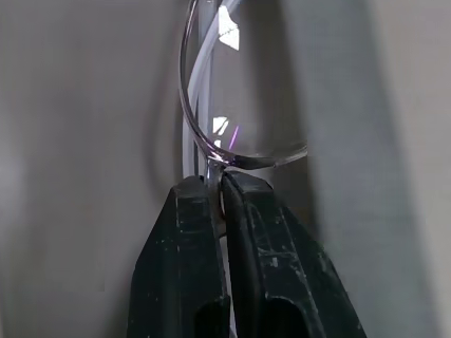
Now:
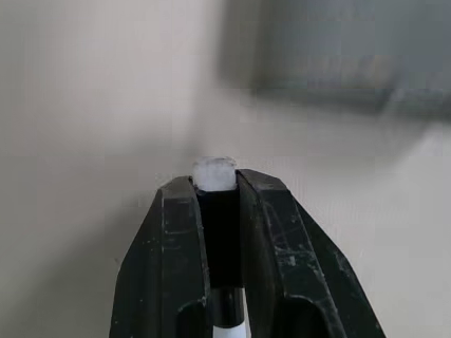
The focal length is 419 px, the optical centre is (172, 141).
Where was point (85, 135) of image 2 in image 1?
out of view
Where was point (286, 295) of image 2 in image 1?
on the gripper
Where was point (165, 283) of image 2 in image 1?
on the gripper
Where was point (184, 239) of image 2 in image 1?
on the gripper
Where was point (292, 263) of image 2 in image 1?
on the gripper
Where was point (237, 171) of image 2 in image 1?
on the gripper
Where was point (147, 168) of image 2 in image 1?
out of view
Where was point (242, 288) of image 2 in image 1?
on the gripper
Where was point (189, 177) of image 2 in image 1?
on the gripper
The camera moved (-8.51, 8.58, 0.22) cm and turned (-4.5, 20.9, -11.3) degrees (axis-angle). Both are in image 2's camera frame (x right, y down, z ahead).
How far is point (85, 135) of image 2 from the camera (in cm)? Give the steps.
Match in image 1: out of view, so can't triangulate
Depth ≈ 12.7 cm
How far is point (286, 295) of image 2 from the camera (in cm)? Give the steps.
Match in image 1: it moves with the camera, so can't triangulate
Depth ≈ 6.0 cm
